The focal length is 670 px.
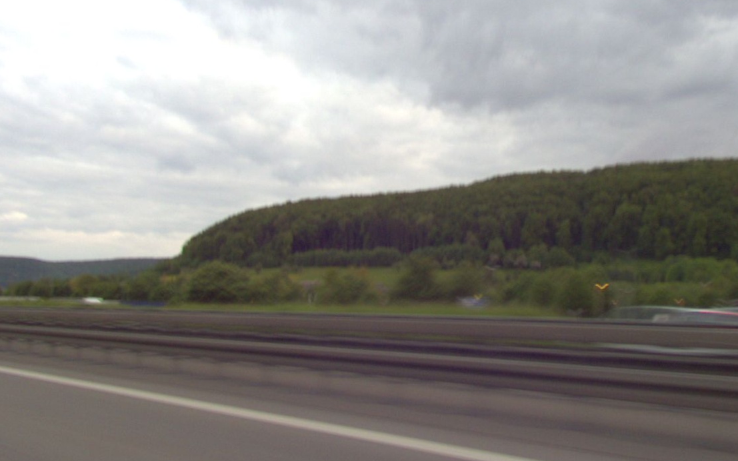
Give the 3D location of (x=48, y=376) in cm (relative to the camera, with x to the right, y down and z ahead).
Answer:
(-631, 279, 1297)

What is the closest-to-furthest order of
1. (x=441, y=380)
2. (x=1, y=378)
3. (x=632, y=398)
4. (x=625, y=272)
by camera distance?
(x=632, y=398), (x=441, y=380), (x=1, y=378), (x=625, y=272)

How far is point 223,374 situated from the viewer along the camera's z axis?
12.8 meters

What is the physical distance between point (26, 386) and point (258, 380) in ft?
13.2

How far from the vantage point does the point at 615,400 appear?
6372 millimetres

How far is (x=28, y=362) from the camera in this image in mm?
15571

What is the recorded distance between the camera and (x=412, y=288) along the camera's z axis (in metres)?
78.6

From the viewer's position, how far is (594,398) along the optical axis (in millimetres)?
6546

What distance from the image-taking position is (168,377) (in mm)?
12481

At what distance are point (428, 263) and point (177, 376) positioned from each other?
2655 inches

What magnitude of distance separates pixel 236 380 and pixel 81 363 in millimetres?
5361

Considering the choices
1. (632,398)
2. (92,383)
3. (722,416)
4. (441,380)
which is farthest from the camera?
(92,383)

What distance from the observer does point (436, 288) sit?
259ft

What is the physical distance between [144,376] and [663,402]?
9.94 meters

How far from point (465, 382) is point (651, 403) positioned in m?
2.09

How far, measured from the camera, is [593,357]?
9528mm

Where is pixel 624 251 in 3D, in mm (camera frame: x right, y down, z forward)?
(15414, 1241, 40098)

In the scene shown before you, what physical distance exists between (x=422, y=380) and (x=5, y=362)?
12.2m

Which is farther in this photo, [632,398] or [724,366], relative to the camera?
[724,366]

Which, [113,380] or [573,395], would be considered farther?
[113,380]

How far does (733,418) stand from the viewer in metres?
5.74

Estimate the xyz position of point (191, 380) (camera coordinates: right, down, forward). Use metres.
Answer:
(-3.14, 2.58, 11.66)

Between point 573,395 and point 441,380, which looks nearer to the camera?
point 573,395
